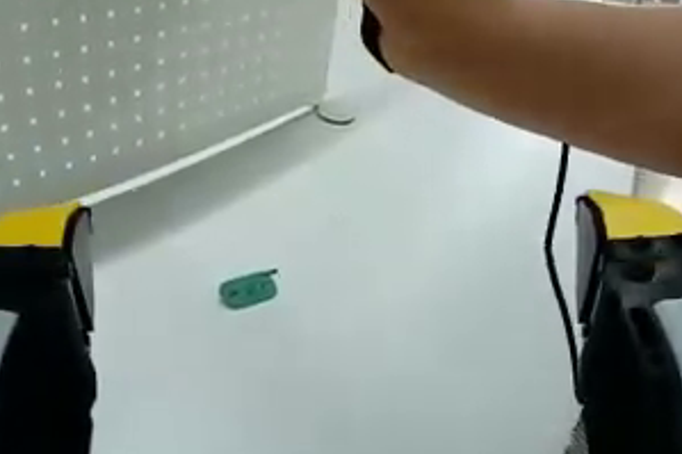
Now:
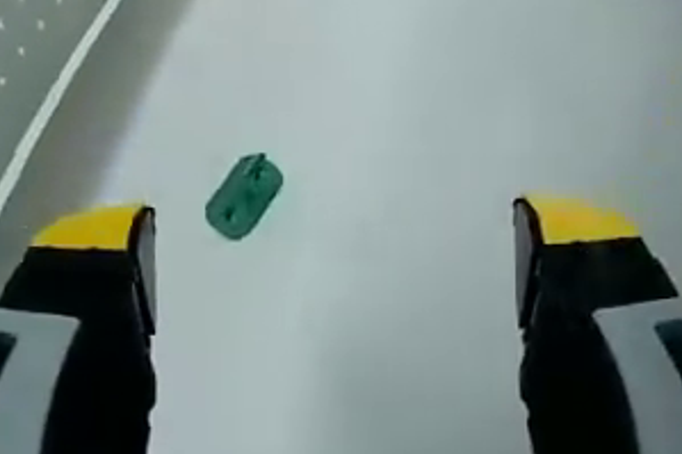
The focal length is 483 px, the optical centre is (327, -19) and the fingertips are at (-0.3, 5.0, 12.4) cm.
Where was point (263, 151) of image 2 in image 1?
[276, 270]
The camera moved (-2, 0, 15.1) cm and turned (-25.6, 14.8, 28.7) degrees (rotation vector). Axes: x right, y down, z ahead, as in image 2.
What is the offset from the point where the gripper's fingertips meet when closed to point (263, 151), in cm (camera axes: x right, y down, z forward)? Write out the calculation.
Same point in image 1: (276, 270)
Lens distortion: too large to triangulate
Depth ≈ 24.2 cm
Right of the camera ≈ -3.4 cm
Down from the camera ≈ 8.9 cm
From the fingertips = (right, down, depth) - fingertips = (-3.4, 8.9, 24.2) - (-0.3, 5.0, 12.4) = (-3.1, 3.9, 11.8) cm
Between the fingers? no
